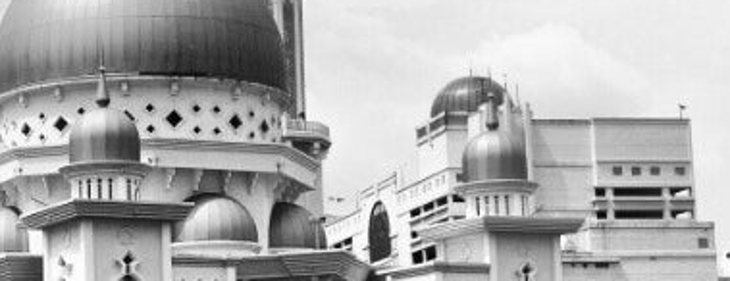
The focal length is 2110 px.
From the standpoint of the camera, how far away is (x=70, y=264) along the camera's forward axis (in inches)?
3005

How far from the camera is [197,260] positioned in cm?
7853

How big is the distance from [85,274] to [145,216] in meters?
3.15

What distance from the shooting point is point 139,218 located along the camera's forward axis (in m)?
76.6

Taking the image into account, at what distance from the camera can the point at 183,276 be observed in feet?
256

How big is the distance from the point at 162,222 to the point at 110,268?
273 centimetres

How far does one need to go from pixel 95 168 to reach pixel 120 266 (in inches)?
146

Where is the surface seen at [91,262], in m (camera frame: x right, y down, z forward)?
(-9.81, 4.38, 75.34)

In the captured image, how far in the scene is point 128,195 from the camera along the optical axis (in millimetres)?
77081

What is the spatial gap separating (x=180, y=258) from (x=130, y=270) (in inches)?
98.6

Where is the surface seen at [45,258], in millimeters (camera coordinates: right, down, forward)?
(-11824, 4380, 77678)

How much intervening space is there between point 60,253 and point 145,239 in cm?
315

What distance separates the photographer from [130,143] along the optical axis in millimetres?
77607

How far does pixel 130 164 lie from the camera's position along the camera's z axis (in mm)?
77160

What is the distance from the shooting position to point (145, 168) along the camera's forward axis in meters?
78.0

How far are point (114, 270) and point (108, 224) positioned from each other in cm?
170

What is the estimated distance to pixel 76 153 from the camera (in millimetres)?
77191

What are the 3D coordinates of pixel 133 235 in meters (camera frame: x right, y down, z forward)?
(-8.44, 3.48, 76.75)
